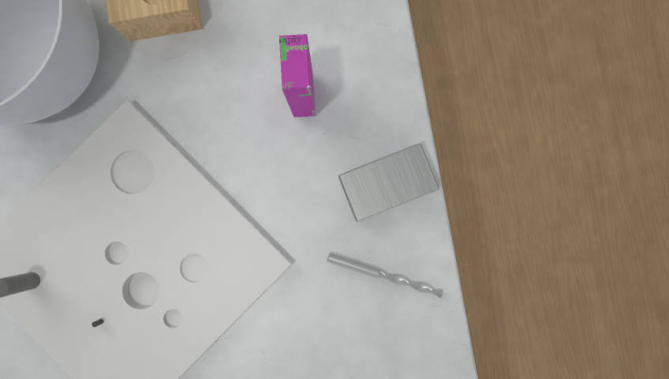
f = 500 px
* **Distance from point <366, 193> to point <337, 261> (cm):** 6.4 centimetres
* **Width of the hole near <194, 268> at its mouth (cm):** 2.4 centimetres
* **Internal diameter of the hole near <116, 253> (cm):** 1.9 centimetres
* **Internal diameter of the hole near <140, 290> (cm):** 3.1 centimetres
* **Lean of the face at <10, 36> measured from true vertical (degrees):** 90°
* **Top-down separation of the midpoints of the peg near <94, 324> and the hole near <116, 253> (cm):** 5.7 centimetres
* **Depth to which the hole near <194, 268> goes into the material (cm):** 0.3 centimetres
